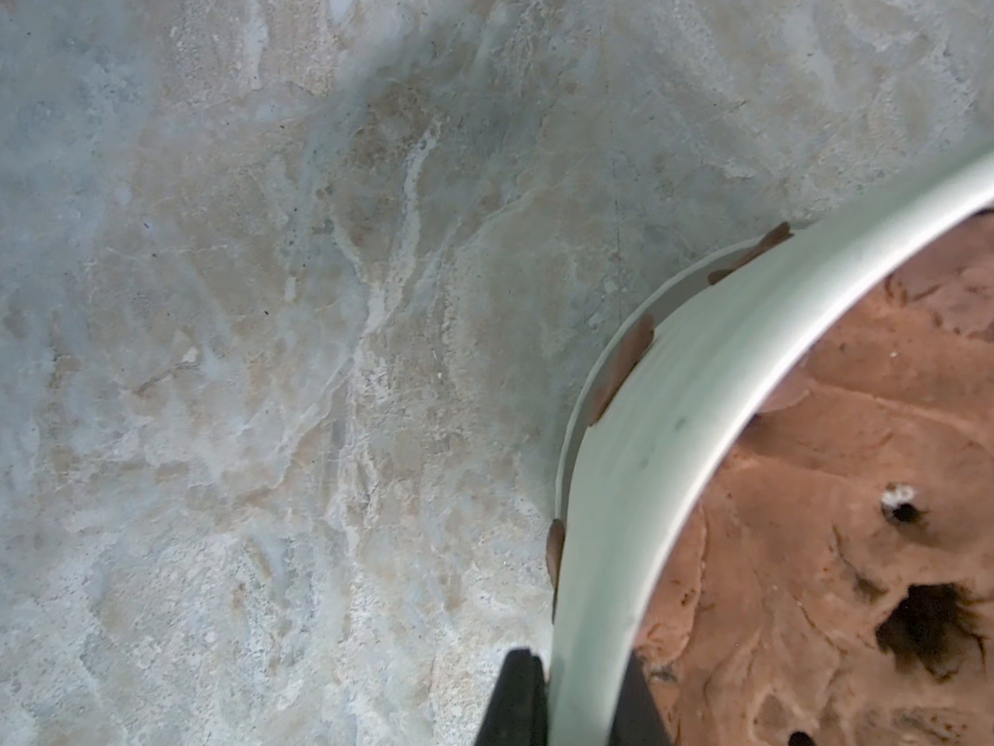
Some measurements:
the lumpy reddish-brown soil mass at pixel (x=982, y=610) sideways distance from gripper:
right: 8.9 centimetres
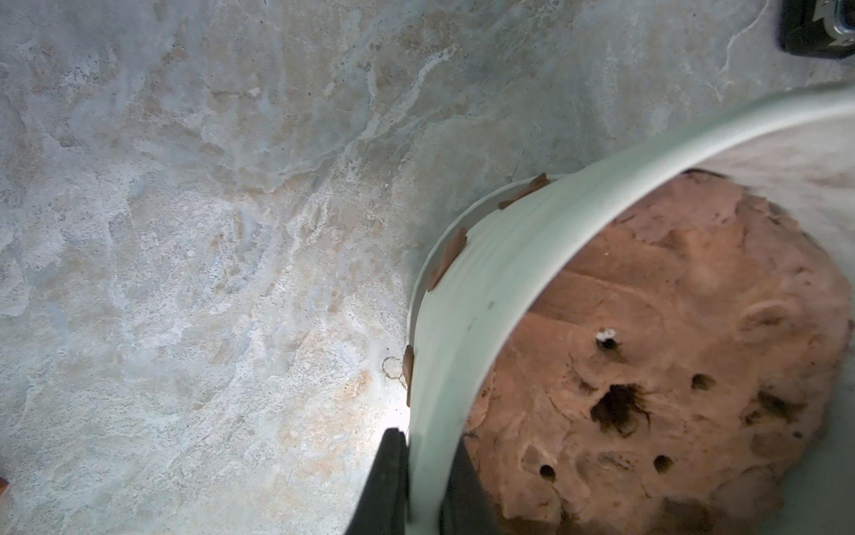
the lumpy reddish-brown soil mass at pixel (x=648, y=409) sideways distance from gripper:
right: 9.0 centimetres
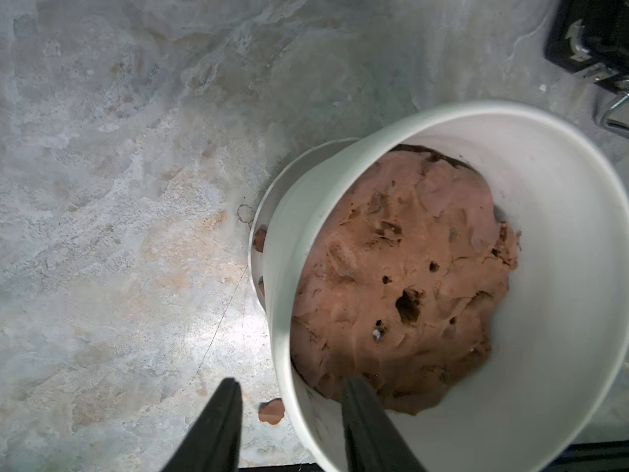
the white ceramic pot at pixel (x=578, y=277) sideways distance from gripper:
right: 17.4 centimetres
